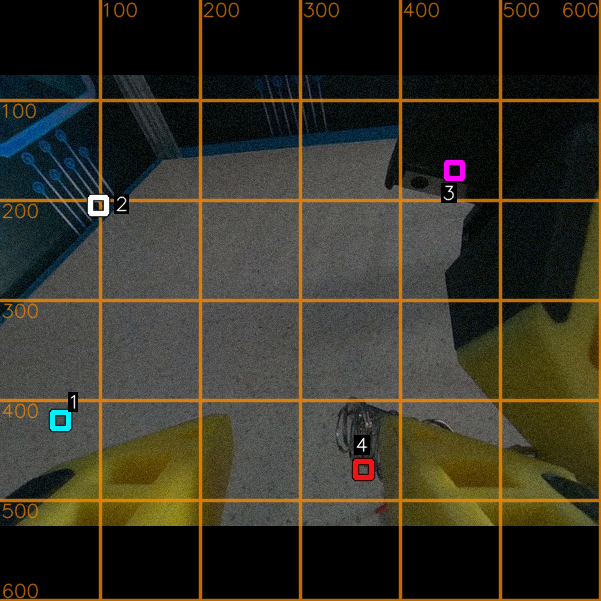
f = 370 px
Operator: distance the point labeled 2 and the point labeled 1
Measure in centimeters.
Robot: 44.6 centimetres
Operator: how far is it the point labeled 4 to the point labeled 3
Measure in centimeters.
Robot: 22.4 centimetres
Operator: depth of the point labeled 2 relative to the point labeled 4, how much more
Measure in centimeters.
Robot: 40.4 centimetres
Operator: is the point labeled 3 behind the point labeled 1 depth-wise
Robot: nope
